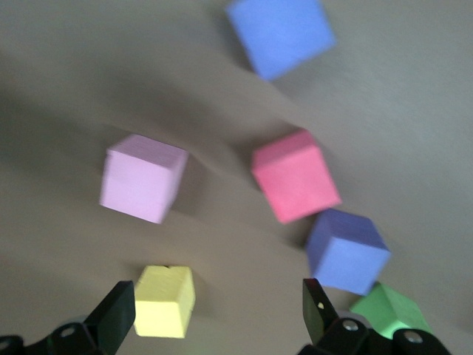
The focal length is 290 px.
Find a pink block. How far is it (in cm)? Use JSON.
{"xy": [290, 170], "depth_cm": 25.4}
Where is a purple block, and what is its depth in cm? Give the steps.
Position in the image: (349, 254)
Opposite edges: (307, 242), (386, 262)
Apparent span = √((386 − 307)² + (262 − 242)²) = 81 px
Real span ≈ 8.6 cm
Depth = focal length × real span ÷ apparent span = 290 × 8.6 ÷ 81 = 30.8 cm
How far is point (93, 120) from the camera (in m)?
0.309
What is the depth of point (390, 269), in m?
0.356
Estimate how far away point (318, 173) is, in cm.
25.2
